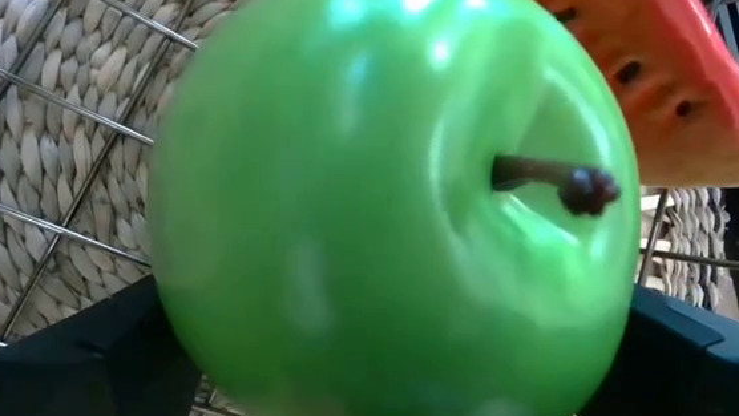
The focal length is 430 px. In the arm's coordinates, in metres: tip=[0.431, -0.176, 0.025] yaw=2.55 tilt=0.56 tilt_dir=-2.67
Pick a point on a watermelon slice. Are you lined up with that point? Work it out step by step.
Watermelon slice: pixel (624, 0)
Spot straight below the gripper: (351, 266)
Offset right in the image ≈ 0.034 m
Offset up in the image ≈ 0.054 m
Image right, in the arm's axes = (cos(yaw), sin(yaw)) = (cos(2.55), sin(2.55)) = (-0.830, 0.558)
Image up, in the arm's axes = (-sin(yaw), cos(yaw)) = (-0.558, -0.830)
Move = offset right · image right + offset up · image up = 0.034 · (-0.830, 0.558) + 0.054 · (-0.558, -0.830) = (-0.058, -0.026) m
Goal = tip + move = (0.431, -0.176) + (-0.058, -0.026) = (0.373, -0.202) m
Length of the move = √((-0.058)² + (-0.026)²) = 0.064 m
Lined up (within 0.02 m)? 0.064 ≥ 0.02, so no
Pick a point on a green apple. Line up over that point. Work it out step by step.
Green apple: pixel (395, 286)
Spot straight below the gripper: (351, 266)
Offset right in the image ≈ -0.020 m, ignoring height (the point only appears right of the landing spot because of the viewpoint)
Offset up in the image ≈ 0.001 m
Image right, in the arm's axes = (cos(yaw), sin(yaw)) = (cos(2.55), sin(2.55)) = (-0.830, 0.558)
Image up, in the arm's axes = (-sin(yaw), cos(yaw)) = (-0.558, -0.830)
Move = offset right · image right + offset up · image up = -0.020 · (-0.830, 0.558) + 0.001 · (-0.558, -0.830) = (0.016, -0.012) m
Goal = tip + move = (0.431, -0.176) + (0.016, -0.012) = (0.447, -0.188) m
Length of the move = √(0.016² + (-0.012)²) = 0.02000 m
Lined up already (within 0.02 m)? 0.02000 ≥ 0.02, so no
